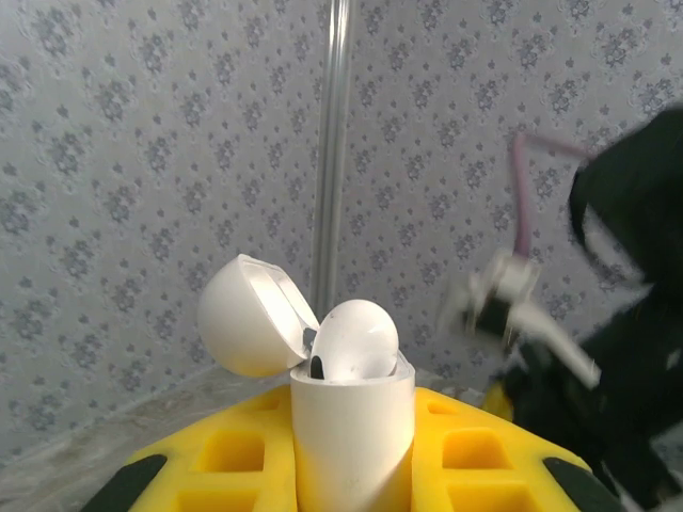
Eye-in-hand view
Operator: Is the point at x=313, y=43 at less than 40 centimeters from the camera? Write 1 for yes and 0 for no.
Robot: 0
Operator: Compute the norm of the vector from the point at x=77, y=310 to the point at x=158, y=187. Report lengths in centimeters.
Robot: 19.4 centimeters
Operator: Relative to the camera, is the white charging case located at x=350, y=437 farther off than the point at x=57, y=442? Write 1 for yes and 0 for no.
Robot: 0
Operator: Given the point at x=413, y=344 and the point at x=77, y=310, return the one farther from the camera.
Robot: the point at x=413, y=344
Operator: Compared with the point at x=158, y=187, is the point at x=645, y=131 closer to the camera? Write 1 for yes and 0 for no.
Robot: 1
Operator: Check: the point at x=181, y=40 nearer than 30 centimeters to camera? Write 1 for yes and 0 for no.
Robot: 0
